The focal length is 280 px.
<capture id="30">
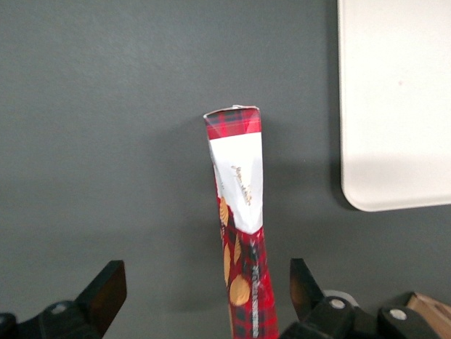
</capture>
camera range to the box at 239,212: 209 mm
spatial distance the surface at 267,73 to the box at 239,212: 159 mm
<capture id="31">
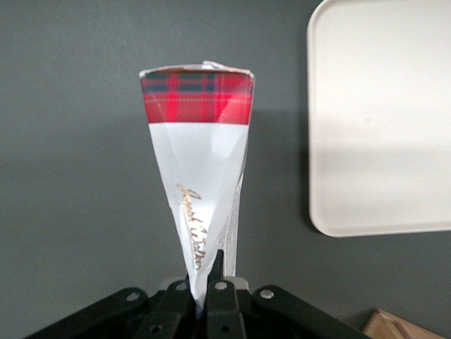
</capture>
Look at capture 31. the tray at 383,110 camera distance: 317 mm
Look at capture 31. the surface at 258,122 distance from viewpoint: 322 mm
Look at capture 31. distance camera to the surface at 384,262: 360 mm
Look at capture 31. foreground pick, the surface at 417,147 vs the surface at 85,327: the surface at 85,327
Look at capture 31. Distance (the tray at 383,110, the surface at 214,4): 220 mm
